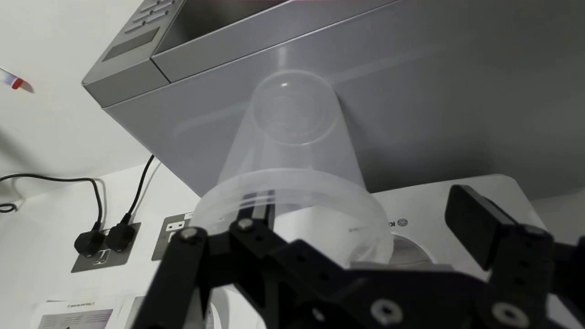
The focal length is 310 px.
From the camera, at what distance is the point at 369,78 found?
9.17 inches

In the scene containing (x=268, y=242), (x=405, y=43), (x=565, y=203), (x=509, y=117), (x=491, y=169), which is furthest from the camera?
(x=565, y=203)

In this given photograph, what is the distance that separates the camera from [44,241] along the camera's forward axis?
2.374ft

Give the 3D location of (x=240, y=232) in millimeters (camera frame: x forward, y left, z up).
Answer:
(113, 17, -25)

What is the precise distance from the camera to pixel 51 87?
57.4 cm

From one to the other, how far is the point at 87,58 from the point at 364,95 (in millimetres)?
500

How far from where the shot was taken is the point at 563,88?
9.21 inches

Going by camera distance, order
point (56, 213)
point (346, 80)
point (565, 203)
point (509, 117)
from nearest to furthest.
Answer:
point (346, 80) < point (509, 117) < point (565, 203) < point (56, 213)

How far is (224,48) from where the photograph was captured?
0.724 ft

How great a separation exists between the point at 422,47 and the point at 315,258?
18.2cm

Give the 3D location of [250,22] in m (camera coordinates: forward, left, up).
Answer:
(0.206, 0.025, 0.093)

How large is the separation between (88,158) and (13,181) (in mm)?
274

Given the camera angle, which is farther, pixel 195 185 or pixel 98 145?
pixel 98 145

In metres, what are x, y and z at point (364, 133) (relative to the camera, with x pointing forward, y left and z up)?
(0.276, -0.068, 0.027)

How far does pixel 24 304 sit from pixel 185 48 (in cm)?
69.1

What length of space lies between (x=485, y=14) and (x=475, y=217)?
0.453 ft

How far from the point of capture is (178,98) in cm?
25.7

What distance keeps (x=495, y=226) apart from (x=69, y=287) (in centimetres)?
71.3

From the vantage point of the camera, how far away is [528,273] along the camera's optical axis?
0.085 meters

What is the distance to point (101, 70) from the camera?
259 millimetres

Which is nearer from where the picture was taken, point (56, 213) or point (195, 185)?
point (195, 185)

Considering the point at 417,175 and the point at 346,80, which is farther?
the point at 417,175

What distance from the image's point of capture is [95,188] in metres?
0.752
